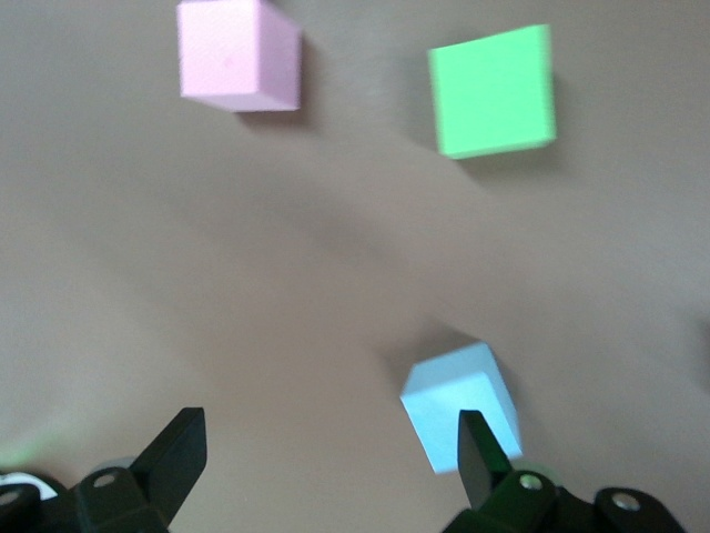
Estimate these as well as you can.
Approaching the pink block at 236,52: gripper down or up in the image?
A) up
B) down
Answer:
A)
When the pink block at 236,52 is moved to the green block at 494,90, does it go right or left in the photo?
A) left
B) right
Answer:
B)
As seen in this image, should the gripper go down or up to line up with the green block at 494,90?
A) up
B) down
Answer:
A)
